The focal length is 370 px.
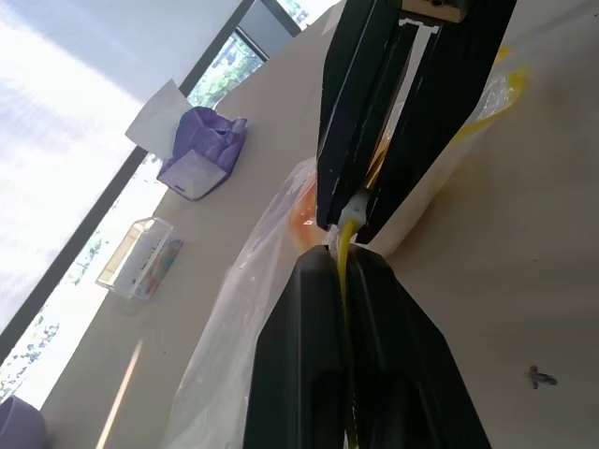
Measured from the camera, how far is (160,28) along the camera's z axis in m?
0.91

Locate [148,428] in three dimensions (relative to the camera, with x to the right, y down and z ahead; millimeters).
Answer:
(-112, 148, 274)

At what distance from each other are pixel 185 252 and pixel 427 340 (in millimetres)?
404

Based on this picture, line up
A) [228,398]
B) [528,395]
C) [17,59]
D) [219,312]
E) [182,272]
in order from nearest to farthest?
[528,395] → [228,398] → [219,312] → [182,272] → [17,59]

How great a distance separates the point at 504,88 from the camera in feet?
0.67

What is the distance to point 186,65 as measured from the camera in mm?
945

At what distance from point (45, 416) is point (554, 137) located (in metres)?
0.60

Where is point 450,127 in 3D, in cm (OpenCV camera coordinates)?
(3.5, -2.4, 8.4)

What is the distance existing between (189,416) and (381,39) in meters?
0.25

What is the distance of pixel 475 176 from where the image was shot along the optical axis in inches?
7.28

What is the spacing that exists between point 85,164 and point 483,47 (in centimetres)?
85.5

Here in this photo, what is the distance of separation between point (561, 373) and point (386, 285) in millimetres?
85

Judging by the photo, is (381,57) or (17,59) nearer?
(381,57)

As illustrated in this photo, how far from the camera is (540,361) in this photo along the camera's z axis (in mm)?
122

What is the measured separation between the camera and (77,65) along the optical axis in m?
0.78

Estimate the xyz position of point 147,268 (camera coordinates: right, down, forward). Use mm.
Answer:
(-180, 45, 438)

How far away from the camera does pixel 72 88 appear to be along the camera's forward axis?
0.77m

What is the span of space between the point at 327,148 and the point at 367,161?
10 millimetres

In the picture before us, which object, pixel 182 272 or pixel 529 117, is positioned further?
pixel 182 272

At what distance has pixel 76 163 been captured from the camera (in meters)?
0.76

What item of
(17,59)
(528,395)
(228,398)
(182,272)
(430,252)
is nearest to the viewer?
(528,395)

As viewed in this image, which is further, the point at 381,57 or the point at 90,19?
the point at 90,19

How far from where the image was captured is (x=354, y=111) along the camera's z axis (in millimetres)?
86
